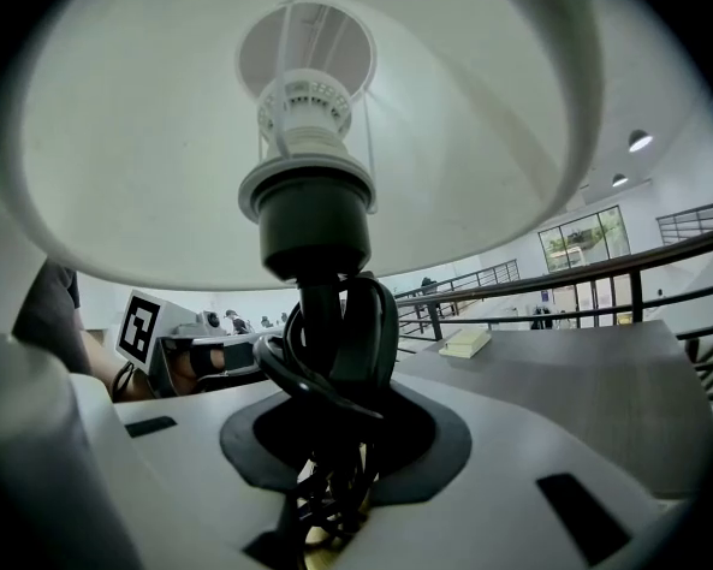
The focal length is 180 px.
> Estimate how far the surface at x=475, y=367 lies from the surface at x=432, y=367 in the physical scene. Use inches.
7.9 inches
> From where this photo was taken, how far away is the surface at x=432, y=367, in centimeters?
79.3 centimeters
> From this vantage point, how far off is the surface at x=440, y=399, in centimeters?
53.4 centimeters
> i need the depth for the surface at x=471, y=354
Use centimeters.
77.2 centimeters
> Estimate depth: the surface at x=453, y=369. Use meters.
0.713 meters
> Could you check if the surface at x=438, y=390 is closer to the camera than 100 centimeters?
yes
